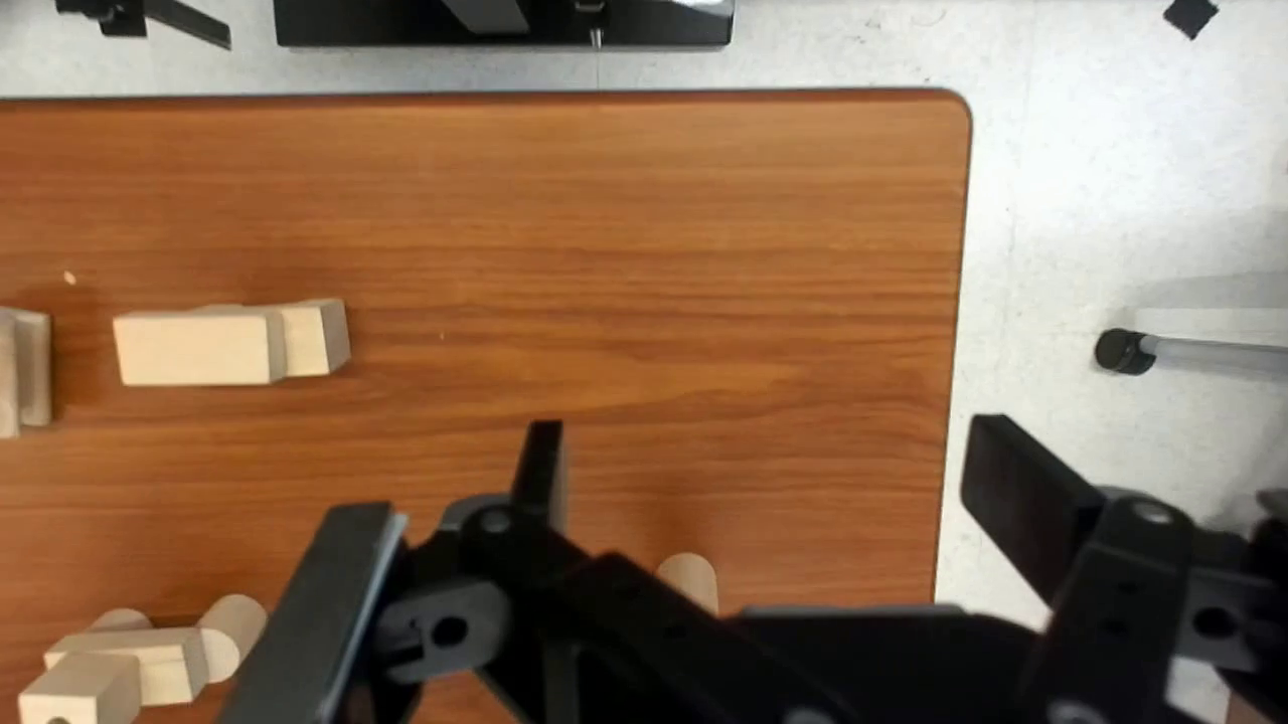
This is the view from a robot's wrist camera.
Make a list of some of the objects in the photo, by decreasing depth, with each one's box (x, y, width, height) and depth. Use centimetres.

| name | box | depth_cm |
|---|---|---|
| metal pole | [1095, 329, 193, 46] | 111.1 |
| wooden cylinder | [657, 552, 61, 62] | 36.6 |
| wooden cylinder | [88, 608, 65, 23] | 36.6 |
| wooden cylinder | [197, 594, 70, 89] | 35.2 |
| rectangular wooden block | [44, 627, 164, 79] | 33.3 |
| rectangular wooden block | [0, 308, 52, 118] | 33.0 |
| rectangular wooden block | [269, 299, 82, 78] | 30.9 |
| rectangular wooden block | [114, 306, 172, 80] | 29.6 |

